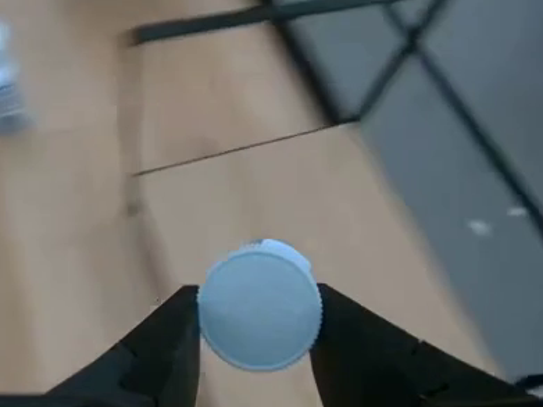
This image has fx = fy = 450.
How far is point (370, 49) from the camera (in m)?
1.726
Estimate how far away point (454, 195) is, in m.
1.482
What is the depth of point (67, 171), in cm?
38.1
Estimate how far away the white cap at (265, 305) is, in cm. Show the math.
True size ≈ 2.6 cm
Endpoints: (199, 305), (322, 305)
Apparent size = 322 - 199 = 123 px
Depth = focal length × true size / apparent size = 450 × 2.6 / 123 = 9.5 cm
